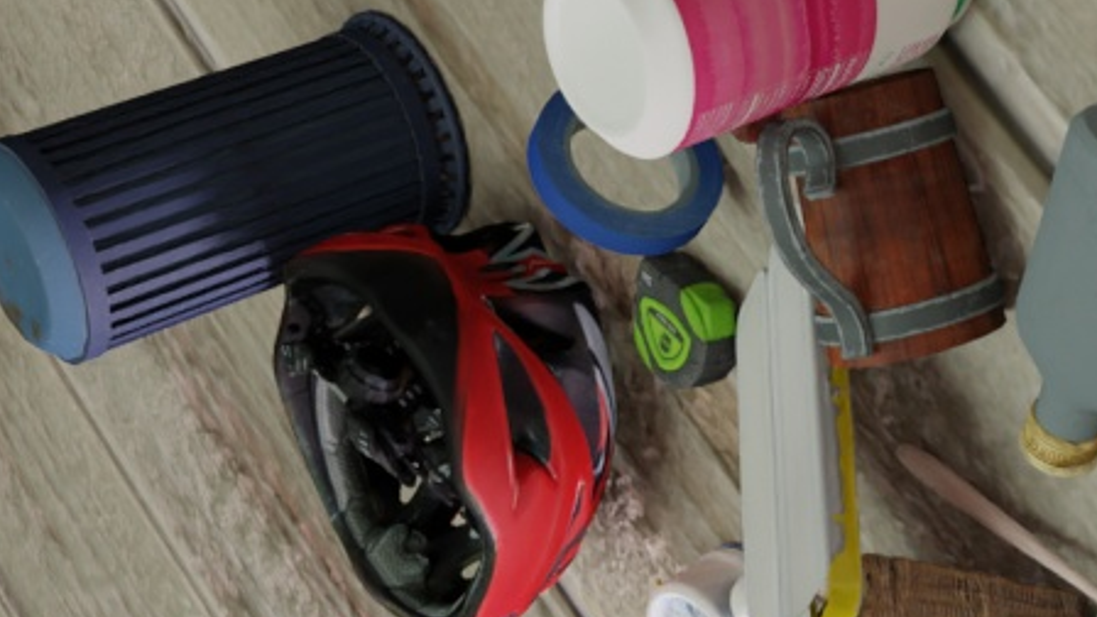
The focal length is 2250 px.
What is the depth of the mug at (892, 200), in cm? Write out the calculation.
Opposite edges: (835, 92), (922, 359)
Physical size ≈ 11.7 cm
Apparent size = sqrt((922 - 835)^2 + (359 - 92)^2) = 281 px
Distance from the camera = focal length * physical size / apparent size = 2250 * 11.7 / 281 = 93.7 cm
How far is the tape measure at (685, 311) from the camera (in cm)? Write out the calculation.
Opposite edges: (684, 251), (684, 389)
Physical size ≈ 7.0 cm
Apparent size = 389 - 251 = 138 px
Distance from the camera = focal length * physical size / apparent size = 2250 * 7.0 / 138 = 114.1 cm
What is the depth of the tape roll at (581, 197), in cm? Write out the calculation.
Opposite edges: (526, 148), (715, 208)
Physical size ≈ 9.5 cm
Apparent size = sqrt((715 - 526)^2 + (208 - 148)^2) = 198 px
Distance from the camera = focal length * physical size / apparent size = 2250 * 9.5 / 198 = 108.0 cm
